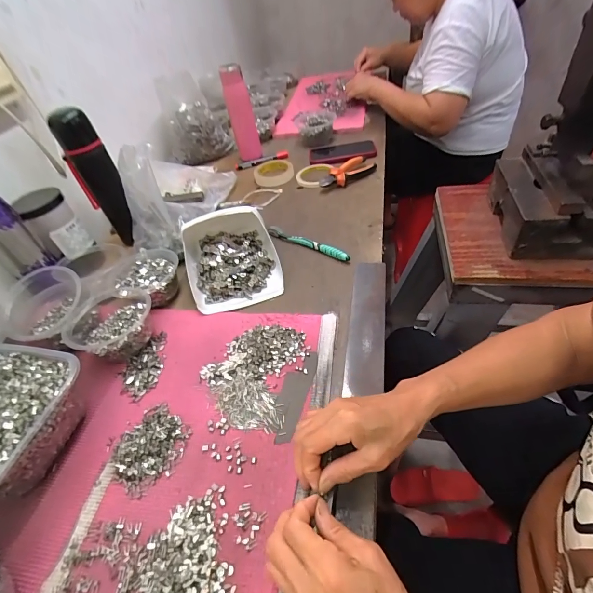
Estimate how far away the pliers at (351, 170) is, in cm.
76.2
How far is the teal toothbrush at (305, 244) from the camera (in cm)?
61.6
